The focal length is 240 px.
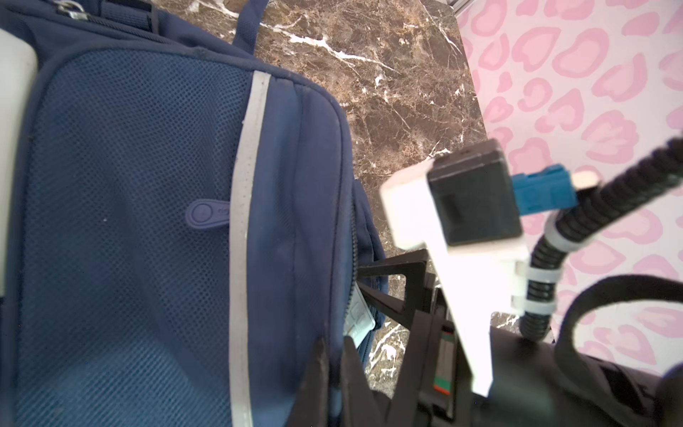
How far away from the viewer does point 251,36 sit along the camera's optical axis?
271 millimetres

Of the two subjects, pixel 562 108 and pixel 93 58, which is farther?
pixel 562 108

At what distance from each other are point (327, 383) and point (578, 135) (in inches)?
25.48

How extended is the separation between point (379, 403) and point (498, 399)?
0.174ft

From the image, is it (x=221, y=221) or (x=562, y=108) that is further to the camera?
(x=562, y=108)

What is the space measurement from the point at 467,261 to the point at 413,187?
0.105ft

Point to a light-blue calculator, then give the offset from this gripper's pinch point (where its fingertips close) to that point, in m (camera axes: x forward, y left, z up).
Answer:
[361,317], offset (0.099, -0.024, -0.028)

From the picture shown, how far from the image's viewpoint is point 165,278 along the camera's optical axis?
10.7cm

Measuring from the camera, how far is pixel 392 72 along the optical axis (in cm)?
39.4

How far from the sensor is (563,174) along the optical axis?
0.258 ft

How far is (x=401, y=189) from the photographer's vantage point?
0.09 meters

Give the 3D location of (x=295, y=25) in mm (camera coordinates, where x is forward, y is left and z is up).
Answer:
(310, 48, 228)

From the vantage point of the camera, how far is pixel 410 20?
44.0 centimetres

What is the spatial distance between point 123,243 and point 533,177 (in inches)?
6.60

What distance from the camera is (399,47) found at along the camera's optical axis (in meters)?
0.41

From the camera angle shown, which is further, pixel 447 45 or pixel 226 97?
pixel 447 45

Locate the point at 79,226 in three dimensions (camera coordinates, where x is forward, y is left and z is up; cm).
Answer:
(10.5, 11.1, -0.6)

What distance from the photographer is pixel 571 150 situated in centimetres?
47.6
